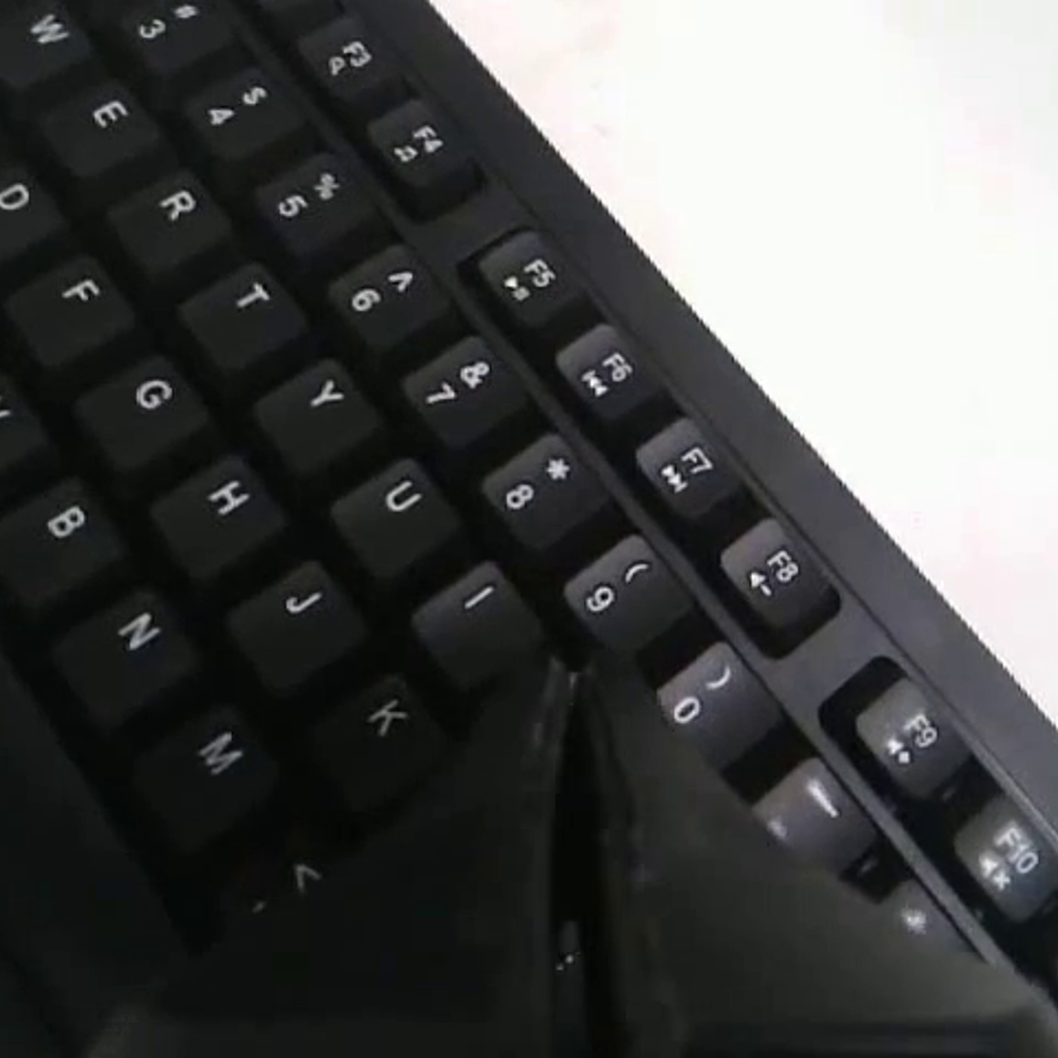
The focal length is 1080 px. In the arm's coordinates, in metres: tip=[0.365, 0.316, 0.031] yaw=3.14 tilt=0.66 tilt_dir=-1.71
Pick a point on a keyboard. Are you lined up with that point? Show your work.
Keyboard: pixel (278, 406)
Going straight down, the gripper lands at: (542, 791)
Gap right in the picture ≈ -0.038 m
Gap up in the picture ≈ 0.052 m
Picture right, in the arm's axes = (cos(yaw), sin(yaw)) = (cos(3.14), sin(3.14)) = (-1.000, 0.002)
Picture up, in the arm's axes = (-sin(yaw), cos(yaw)) = (-0.002, -1.000)
Move = gap right × picture right + gap up × picture up = -0.038 × (-1.000, 0.002) + 0.052 × (-0.002, -1.000) = (0.038, -0.052) m
Goal = tip + move = (0.365, 0.316) + (0.038, -0.052) = (0.403, 0.264) m
Length of the move = √(0.038² + (-0.052)²) = 0.064 m
Lined up (within 0.02 m)? 0.064 ≥ 0.02, so no
